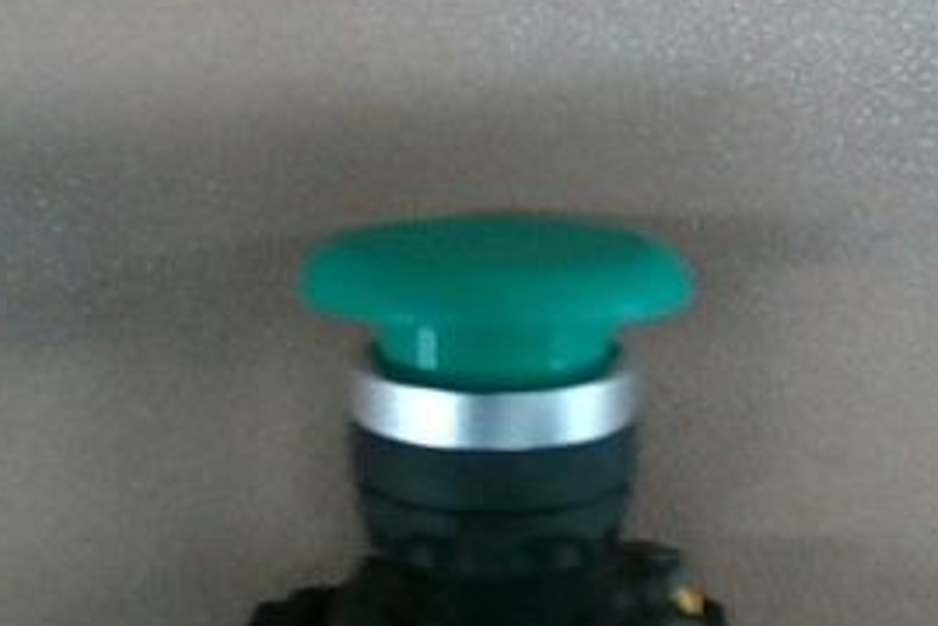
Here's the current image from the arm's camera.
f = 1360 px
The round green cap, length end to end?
3.8 cm
